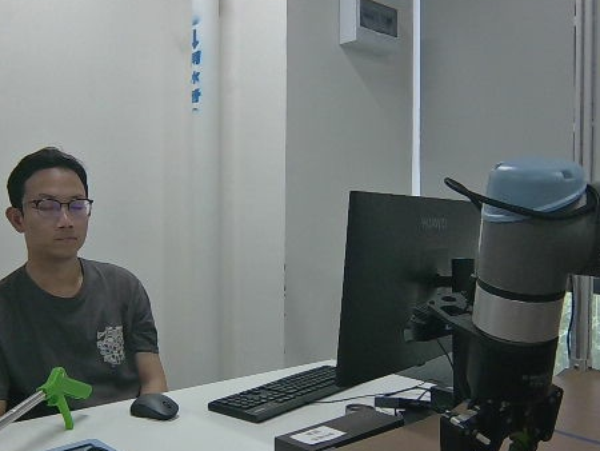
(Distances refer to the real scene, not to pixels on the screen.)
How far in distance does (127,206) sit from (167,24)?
2.696ft

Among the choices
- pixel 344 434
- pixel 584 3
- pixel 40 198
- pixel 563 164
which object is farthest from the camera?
pixel 40 198

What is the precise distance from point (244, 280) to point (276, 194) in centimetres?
38.7

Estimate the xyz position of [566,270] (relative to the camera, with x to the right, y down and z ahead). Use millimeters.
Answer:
(220, 37, 524)

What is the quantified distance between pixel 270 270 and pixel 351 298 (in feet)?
4.742

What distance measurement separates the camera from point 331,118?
2580mm

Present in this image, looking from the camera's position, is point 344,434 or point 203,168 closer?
point 344,434

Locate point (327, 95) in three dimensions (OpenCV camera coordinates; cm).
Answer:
(11.0, -53.0, 256.1)

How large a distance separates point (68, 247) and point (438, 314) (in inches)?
40.59

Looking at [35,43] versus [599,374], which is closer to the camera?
[599,374]

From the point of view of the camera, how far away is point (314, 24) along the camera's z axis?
2508 millimetres

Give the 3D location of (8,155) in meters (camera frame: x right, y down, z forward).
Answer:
(-1.101, -0.265, 2.296)

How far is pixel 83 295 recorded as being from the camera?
149.9cm

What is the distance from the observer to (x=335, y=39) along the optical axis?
8.520 ft

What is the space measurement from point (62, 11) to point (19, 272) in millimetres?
1401

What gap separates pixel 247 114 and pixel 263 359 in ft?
3.250

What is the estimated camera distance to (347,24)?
102.37 inches

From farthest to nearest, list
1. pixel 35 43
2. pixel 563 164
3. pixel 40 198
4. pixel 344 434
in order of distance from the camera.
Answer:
pixel 35 43, pixel 40 198, pixel 344 434, pixel 563 164

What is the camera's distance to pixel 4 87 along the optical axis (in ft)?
7.514

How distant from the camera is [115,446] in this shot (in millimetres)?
1057

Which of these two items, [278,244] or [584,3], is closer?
[584,3]

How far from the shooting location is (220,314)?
101.76 inches

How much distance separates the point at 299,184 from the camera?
2444 millimetres
